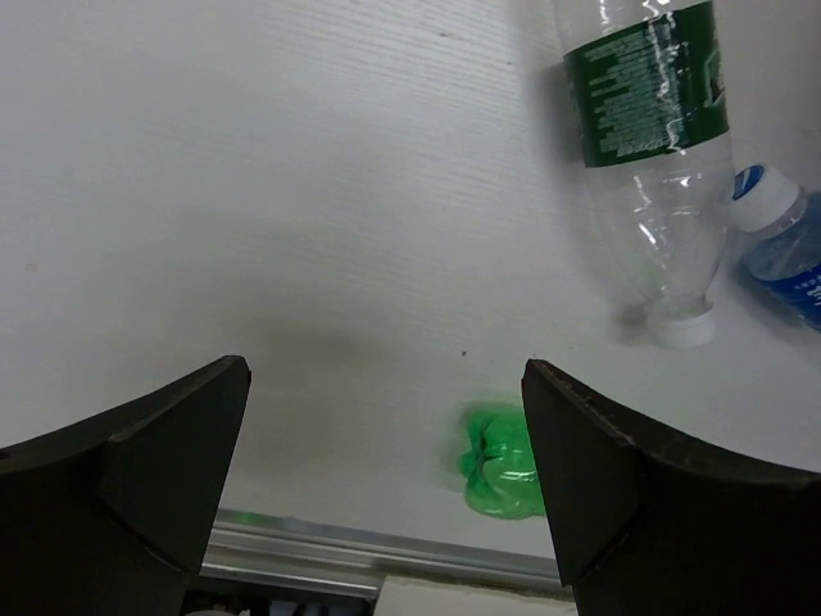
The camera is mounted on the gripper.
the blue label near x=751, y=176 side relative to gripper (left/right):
Right.
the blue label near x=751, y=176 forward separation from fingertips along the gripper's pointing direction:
13.5 centimeters.
